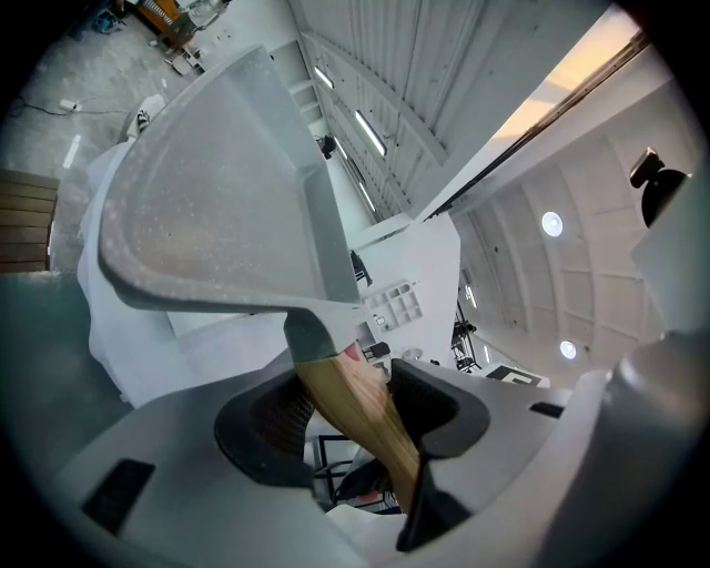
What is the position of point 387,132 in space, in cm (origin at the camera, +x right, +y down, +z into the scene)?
(66.3, -278.8, 251.3)

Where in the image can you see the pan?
[212,212]

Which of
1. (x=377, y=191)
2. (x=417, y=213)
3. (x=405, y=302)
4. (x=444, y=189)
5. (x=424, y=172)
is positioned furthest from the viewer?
(x=377, y=191)

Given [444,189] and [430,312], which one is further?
[430,312]

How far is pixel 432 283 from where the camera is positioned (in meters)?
3.905

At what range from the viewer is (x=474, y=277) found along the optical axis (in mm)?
6985

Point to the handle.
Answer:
(350, 401)

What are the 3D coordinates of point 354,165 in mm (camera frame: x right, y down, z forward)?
(69, -4096, 5305)

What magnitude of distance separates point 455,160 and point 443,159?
41.9 cm

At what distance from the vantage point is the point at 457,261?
3.898 m

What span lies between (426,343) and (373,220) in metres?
4.334

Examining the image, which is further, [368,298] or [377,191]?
[377,191]

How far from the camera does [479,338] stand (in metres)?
7.051

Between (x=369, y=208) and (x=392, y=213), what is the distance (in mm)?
1087

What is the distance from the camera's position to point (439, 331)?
397.7 centimetres

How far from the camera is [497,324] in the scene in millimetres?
6281

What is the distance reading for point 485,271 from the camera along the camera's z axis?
6.089 m

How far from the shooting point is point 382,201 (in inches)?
200.89

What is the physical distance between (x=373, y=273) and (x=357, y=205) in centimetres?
311.2
